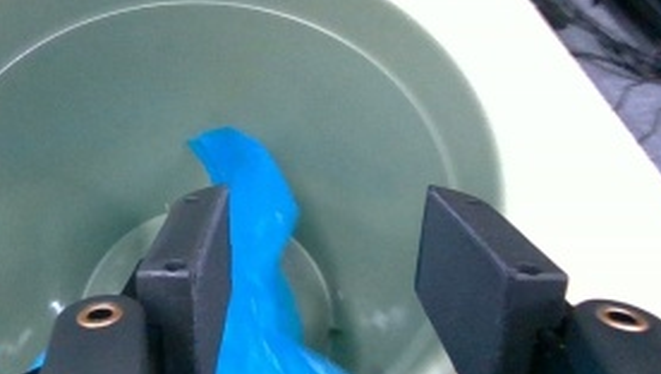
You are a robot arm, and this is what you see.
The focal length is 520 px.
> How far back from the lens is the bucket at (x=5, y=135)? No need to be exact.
20 cm
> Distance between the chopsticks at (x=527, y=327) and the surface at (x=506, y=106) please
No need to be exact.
No chopsticks visible
